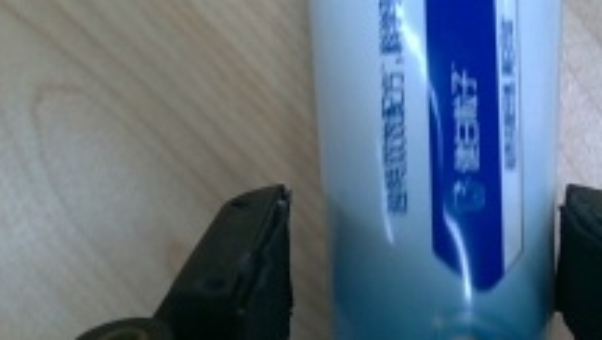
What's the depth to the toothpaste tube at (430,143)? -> 9.2 centimetres
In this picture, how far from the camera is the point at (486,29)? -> 9.2 centimetres
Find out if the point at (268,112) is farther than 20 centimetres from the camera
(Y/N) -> N
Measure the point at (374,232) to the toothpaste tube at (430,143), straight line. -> 2.0 centimetres
